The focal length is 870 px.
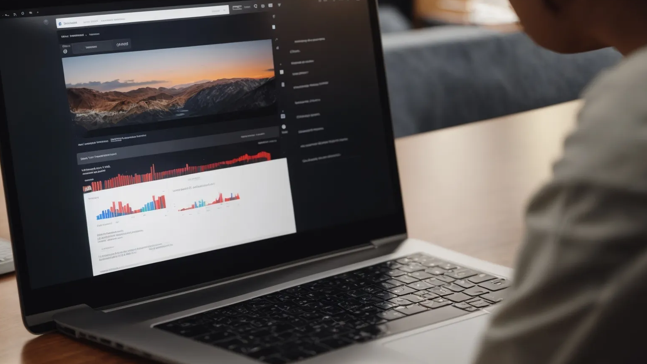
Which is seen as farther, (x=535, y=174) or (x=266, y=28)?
(x=535, y=174)

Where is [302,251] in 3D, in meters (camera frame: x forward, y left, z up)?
(0.92, 0.02, -0.07)

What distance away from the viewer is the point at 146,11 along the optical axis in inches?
34.0

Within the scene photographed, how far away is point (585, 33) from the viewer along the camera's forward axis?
528 mm

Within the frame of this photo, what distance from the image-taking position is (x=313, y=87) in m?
0.94

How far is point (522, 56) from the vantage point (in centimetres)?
220

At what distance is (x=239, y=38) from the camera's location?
35.4 inches

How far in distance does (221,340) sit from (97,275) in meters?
0.16

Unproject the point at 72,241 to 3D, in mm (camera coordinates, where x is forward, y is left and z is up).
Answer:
(811, 229, -54)

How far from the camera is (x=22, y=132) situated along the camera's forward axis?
2.62 ft

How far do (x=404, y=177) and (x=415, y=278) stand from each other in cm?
43

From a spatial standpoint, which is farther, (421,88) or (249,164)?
(421,88)

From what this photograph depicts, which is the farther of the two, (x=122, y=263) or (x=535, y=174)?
(x=535, y=174)

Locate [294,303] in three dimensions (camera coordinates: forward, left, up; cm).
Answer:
(80, 3, -11)

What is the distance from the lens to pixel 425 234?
103 cm

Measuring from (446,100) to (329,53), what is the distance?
1.22m

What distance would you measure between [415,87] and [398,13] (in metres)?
2.95

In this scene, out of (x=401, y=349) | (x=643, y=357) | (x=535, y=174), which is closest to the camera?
(x=643, y=357)

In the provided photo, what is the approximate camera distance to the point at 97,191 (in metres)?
0.82

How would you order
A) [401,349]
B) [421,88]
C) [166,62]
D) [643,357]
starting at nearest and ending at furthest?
[643,357]
[401,349]
[166,62]
[421,88]

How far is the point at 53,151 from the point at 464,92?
1.49m

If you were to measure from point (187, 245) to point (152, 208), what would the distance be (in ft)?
0.16

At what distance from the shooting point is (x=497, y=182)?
1.23m
